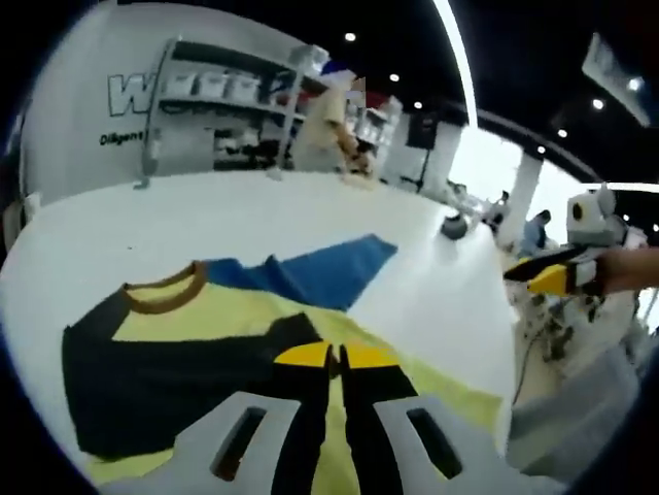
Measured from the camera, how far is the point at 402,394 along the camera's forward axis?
6.1cm

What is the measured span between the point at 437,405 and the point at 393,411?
0.046ft

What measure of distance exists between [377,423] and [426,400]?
18mm

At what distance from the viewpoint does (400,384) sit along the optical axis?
6.7 centimetres

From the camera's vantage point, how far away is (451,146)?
2.63 meters

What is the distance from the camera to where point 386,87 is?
2.15 meters

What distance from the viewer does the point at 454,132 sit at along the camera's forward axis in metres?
2.48

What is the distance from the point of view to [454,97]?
2012mm

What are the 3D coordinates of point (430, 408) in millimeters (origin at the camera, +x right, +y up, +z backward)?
(29, -49, -48)

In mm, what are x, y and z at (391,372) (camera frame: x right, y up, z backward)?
(23, -50, -76)

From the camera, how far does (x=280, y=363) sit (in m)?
0.08

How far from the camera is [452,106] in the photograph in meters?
2.16

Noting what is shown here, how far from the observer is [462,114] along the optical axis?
87.20 inches

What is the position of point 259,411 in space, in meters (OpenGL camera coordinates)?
(-0.023, -0.052, -0.052)

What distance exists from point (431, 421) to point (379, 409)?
0.055 feet
